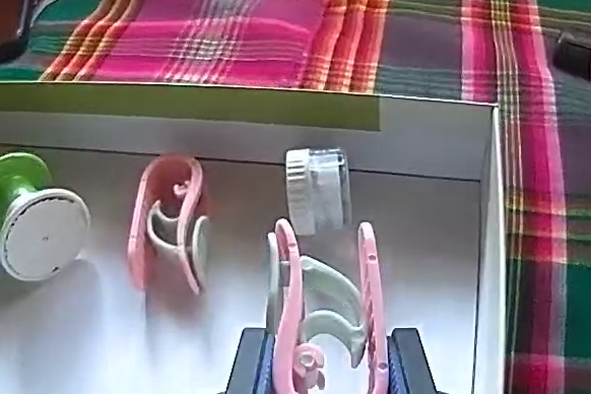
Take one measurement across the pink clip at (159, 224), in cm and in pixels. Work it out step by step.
True size ≈ 2.4 cm
Opposite edges: (131, 224), (206, 224)
Size in pixels = 206 - 131 = 75 px
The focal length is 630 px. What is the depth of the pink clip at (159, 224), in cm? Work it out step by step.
Depth = focal length · true size / size in pixels = 630 · 2.4 / 75 = 20.2 cm
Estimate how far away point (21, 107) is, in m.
0.23
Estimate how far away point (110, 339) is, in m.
0.18
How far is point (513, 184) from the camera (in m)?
0.21
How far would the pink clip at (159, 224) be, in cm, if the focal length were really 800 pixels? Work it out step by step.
Depth = focal length · true size / size in pixels = 800 · 2.4 / 75 = 25.6 cm
